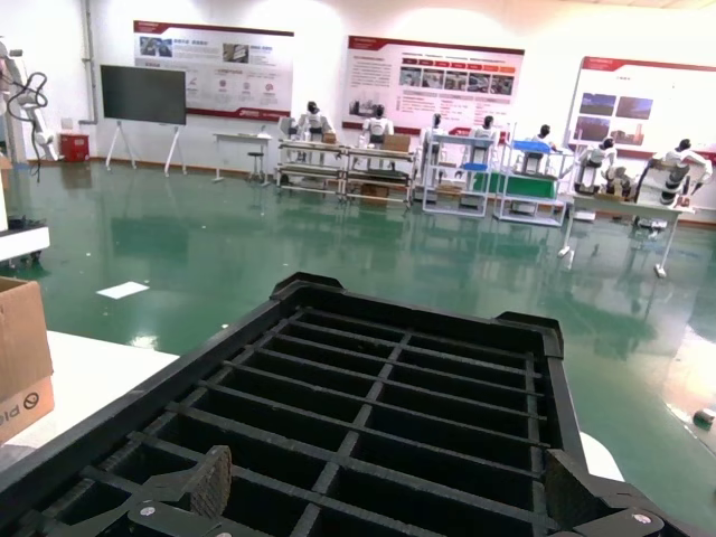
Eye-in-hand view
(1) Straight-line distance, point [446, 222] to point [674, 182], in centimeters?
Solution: 234.7 cm.
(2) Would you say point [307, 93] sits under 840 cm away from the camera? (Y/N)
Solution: Y.
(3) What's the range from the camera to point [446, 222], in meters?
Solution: 5.466 m.
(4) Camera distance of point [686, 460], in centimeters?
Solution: 174.2 cm.
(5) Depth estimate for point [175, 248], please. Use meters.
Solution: 3.541 m.
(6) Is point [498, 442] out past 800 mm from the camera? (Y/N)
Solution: N.
